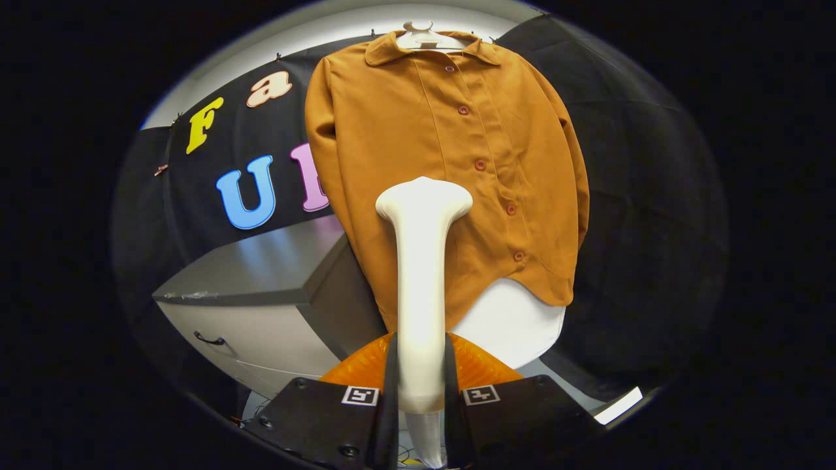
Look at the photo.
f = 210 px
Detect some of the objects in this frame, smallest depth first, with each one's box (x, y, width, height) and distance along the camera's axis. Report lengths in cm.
- brown button shirt: [305, 30, 284, 302]; 25.2 cm
- pink letter: [290, 143, 39, 69]; 77.1 cm

